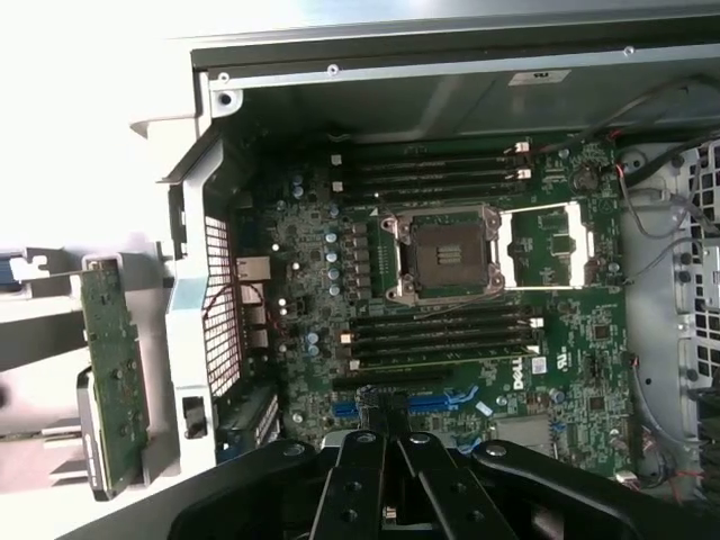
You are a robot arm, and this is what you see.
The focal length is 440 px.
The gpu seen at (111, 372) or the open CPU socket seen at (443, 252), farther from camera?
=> The open CPU socket lies farther out.
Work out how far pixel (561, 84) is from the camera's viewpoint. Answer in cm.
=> About 25.5 cm from the camera.
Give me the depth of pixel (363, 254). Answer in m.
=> 0.344 m from the camera.
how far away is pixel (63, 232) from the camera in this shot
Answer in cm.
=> That's 36.3 cm.
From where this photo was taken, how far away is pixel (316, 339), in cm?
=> Estimated at 34.4 cm.
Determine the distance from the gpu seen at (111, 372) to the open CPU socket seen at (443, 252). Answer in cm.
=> My estimate is 25.7 cm.
